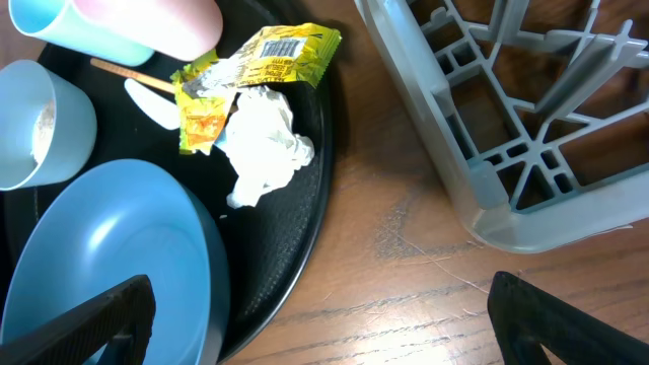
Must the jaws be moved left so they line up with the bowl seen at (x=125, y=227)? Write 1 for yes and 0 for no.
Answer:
1
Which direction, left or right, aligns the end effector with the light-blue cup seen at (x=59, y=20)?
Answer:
left
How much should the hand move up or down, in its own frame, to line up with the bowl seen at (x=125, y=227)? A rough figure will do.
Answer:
81mm down
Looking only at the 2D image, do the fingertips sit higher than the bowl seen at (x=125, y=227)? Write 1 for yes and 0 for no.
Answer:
0
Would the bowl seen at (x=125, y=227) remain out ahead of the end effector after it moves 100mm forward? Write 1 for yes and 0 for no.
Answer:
1
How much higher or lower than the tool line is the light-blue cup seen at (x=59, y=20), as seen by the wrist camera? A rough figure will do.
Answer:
78mm up
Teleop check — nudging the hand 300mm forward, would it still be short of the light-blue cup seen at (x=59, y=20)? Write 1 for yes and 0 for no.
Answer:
0
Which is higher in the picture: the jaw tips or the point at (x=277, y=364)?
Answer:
the jaw tips
